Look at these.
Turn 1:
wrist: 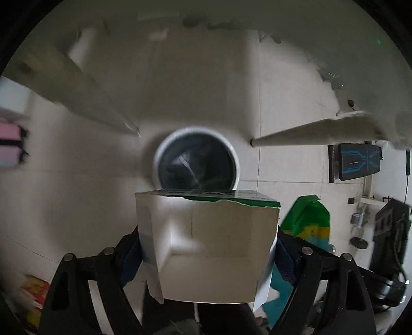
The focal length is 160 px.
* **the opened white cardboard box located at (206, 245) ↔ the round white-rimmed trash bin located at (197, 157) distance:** 52.2 cm.
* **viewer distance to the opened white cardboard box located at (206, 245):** 12.5 cm.
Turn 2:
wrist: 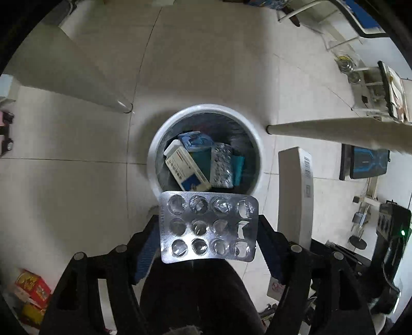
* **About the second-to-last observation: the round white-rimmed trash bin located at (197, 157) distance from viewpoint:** 62.9 cm.
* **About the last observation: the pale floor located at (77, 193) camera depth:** 49.8 cm.
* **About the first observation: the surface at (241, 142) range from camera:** 75.3 cm.
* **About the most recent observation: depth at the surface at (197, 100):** 54.9 cm.
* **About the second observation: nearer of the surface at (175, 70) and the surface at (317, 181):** The surface at (175, 70).
